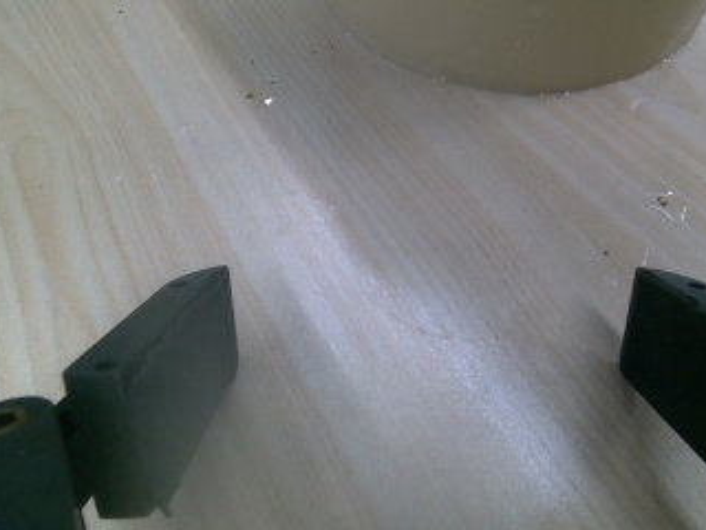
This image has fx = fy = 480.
Could you check if the tabletop at 382,274 is closer to the camera than 300 mm?

yes

how far is the cream container at 515,43 from the tabletop at 382,274 in real life

Around 71 mm.

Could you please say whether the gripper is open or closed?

Open

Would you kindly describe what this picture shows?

Two dark gripper fingers are over a pale wood-grain surface scattered with small specks, with part of a rounded beige object at the top.

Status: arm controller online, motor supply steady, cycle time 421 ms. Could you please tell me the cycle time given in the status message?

The cycle time is 421 ms.

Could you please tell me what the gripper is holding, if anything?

Nothing

Which is further into the scene, the spot at 294,418 or the spot at 166,297?

The spot at 294,418 lies farther out.

Depth to the cream container at 515,43, please.

Depth: 123 mm.

